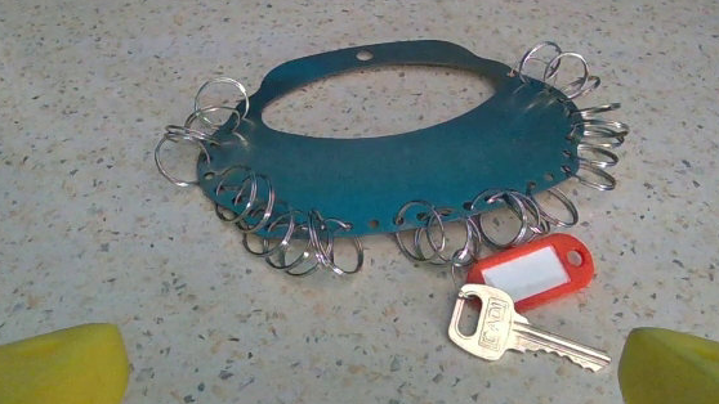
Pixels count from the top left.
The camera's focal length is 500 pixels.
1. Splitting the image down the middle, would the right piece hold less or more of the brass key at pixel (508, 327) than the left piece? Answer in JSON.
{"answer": "more"}
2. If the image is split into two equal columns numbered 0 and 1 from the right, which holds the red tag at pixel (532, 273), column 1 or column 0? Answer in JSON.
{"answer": "column 0"}
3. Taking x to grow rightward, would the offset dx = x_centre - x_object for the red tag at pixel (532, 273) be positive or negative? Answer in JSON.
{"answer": "negative"}
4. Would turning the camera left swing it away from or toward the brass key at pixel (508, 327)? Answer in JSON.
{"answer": "away from"}
